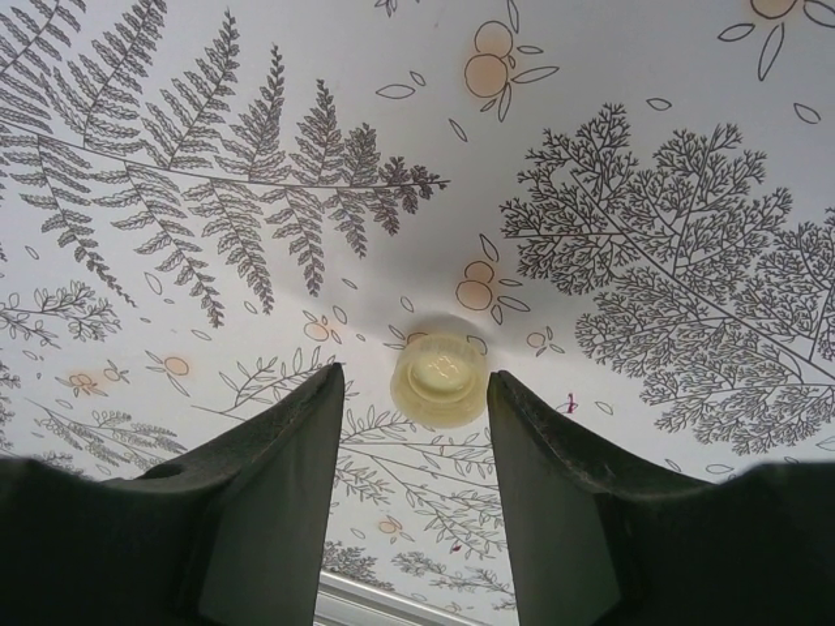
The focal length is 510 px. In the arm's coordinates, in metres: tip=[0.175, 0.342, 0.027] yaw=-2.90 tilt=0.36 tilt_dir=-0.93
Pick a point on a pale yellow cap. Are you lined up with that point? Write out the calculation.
Pale yellow cap: at (441, 381)
Going straight down, the gripper lands at: (420, 352)
Offset right in the image: about 0.007 m
Offset up in the image: about -0.008 m
Image right, in the arm's axes = (cos(yaw), sin(yaw)) = (cos(-2.90), sin(-2.90)) = (-0.971, -0.239)
Image up, in the arm's axes = (-sin(yaw), cos(yaw)) = (0.239, -0.971)
Move = offset right * image right + offset up * image up = 0.007 * (-0.971, -0.239) + (-0.008) * (0.239, -0.971) = (-0.009, 0.006) m
Goal = tip + move = (0.175, 0.342) + (-0.009, 0.006) = (0.166, 0.348) m
Distance to move = sqrt((-0.009)^2 + 0.006^2) = 0.011 m
Lined up (within 0.02 m)? 0.011 < 0.02, so yes
